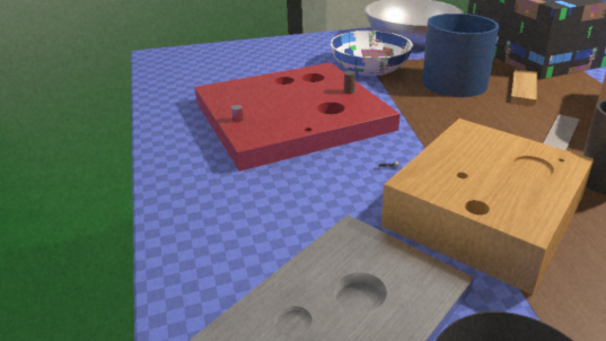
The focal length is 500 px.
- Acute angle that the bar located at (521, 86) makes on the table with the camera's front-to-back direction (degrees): 24
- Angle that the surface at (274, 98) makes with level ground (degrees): 0
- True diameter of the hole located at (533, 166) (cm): 3.5
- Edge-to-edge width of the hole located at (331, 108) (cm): 3.3
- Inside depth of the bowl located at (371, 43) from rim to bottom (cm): 3.1
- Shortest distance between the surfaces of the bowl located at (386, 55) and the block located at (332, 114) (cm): 1.4
